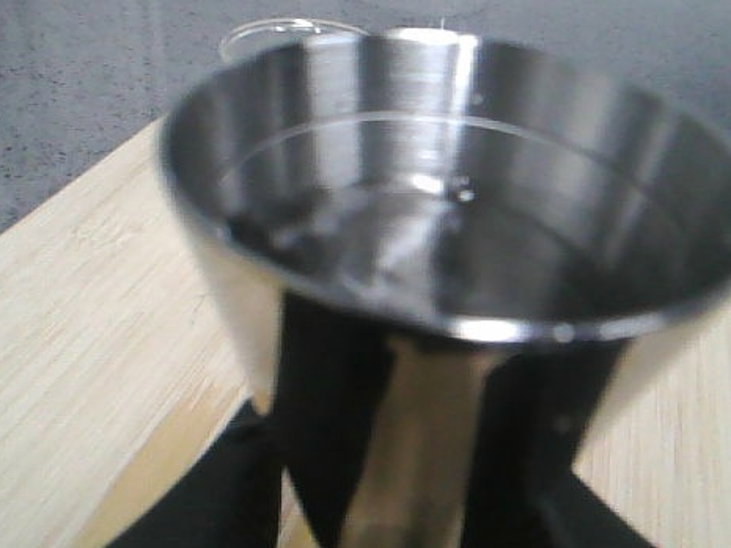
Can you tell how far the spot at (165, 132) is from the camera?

6.4 centimetres

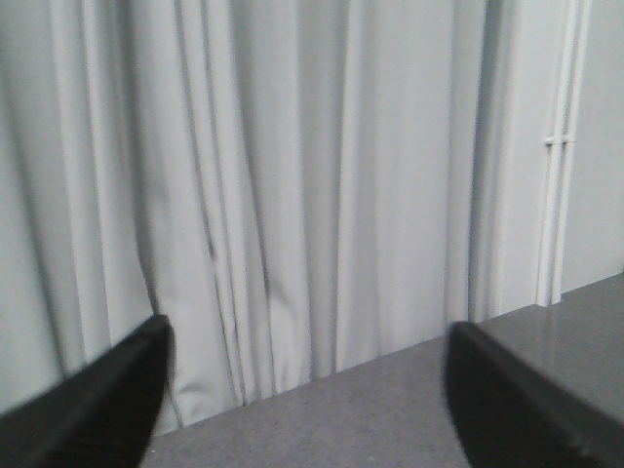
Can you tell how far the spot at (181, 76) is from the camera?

58.6 centimetres

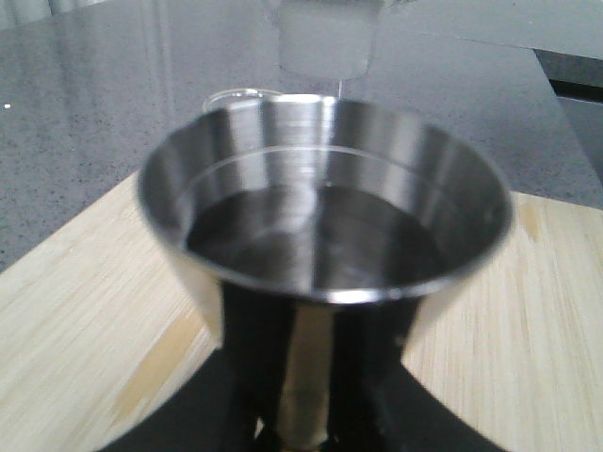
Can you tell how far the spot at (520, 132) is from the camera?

43.0 centimetres

